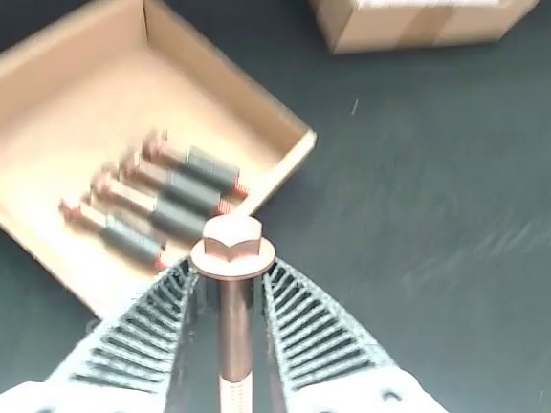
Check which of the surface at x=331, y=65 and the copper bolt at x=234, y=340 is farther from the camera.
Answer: The surface at x=331, y=65, by depth.
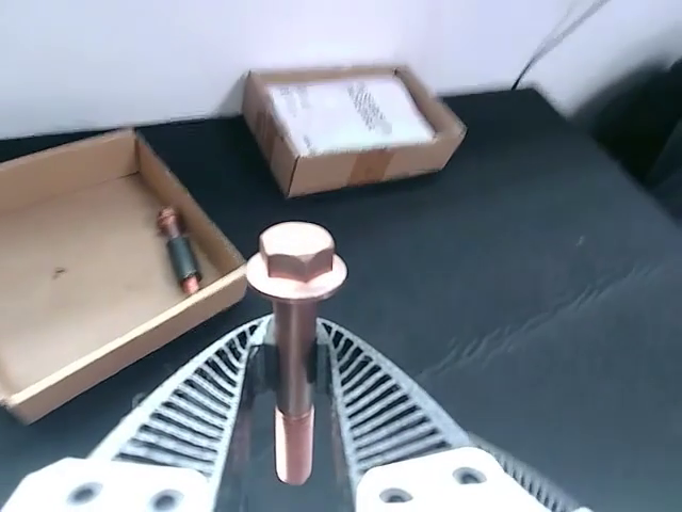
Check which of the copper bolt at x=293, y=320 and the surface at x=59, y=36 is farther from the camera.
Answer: The surface at x=59, y=36, by depth.
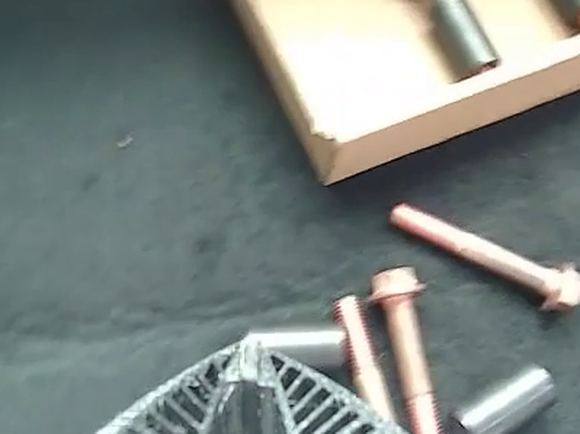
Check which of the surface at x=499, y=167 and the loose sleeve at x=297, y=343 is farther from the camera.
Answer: The surface at x=499, y=167, by depth.
